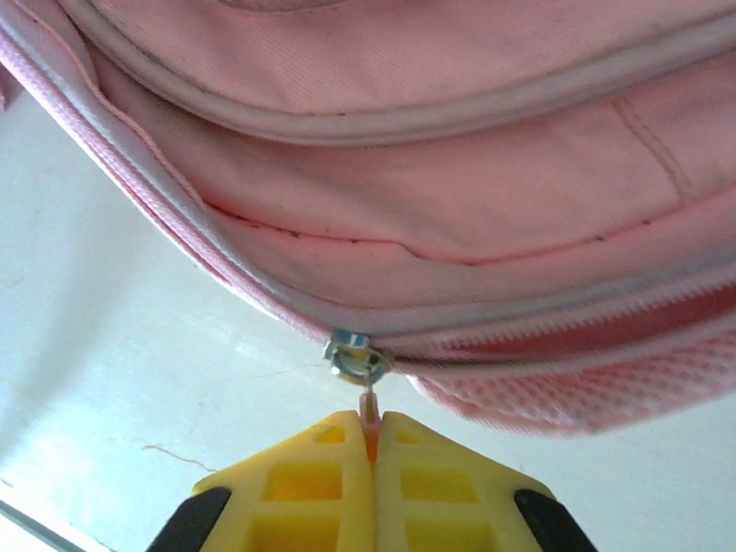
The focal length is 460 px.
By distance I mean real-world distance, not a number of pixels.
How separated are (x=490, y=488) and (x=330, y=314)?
60mm

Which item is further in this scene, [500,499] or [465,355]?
[465,355]

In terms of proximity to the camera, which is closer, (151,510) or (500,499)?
(500,499)

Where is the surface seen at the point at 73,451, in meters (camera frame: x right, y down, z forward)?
(-0.153, 0.092, 0.234)

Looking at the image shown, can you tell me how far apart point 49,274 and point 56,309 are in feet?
0.06

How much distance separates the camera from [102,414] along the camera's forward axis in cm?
22.8

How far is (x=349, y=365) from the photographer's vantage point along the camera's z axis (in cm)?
11.2

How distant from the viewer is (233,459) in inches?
8.52

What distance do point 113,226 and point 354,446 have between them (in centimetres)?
19.1

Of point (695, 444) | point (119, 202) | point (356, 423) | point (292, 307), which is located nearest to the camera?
point (356, 423)

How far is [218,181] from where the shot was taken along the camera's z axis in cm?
12.5

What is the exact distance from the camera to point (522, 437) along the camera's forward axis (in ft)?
0.62

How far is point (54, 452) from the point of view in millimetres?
237

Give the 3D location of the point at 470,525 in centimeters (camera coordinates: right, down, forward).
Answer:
(1.3, 3.2, 5.9)

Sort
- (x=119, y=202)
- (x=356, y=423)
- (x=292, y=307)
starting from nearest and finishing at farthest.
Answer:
(x=356, y=423), (x=292, y=307), (x=119, y=202)

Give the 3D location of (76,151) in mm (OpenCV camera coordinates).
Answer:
(-140, -60, 216)

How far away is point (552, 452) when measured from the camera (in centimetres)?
18.8

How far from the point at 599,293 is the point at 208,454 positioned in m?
0.19

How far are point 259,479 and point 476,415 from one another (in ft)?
0.25

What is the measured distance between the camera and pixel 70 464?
0.23 m

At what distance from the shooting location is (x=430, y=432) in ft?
0.27

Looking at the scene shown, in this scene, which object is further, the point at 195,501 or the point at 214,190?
the point at 214,190

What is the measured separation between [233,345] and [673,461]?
0.625 ft
